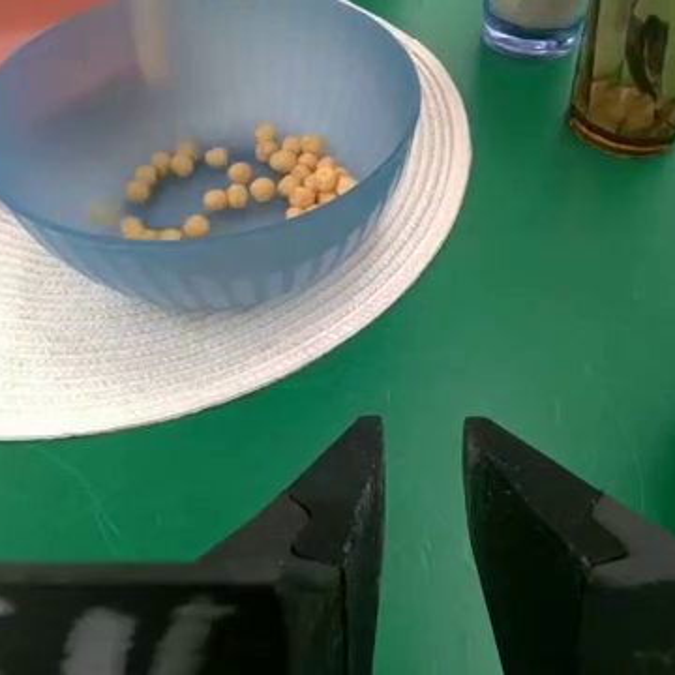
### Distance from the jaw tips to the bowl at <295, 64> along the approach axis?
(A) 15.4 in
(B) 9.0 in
B

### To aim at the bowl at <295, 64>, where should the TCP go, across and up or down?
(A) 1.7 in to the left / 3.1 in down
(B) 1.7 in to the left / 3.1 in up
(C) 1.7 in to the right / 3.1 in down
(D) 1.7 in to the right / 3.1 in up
B

